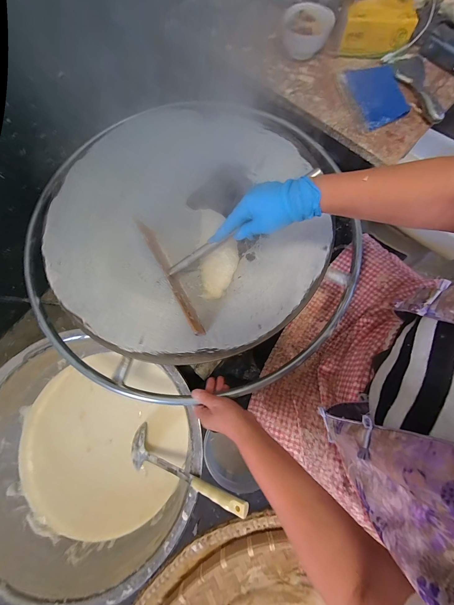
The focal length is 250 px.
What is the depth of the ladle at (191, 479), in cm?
54.6
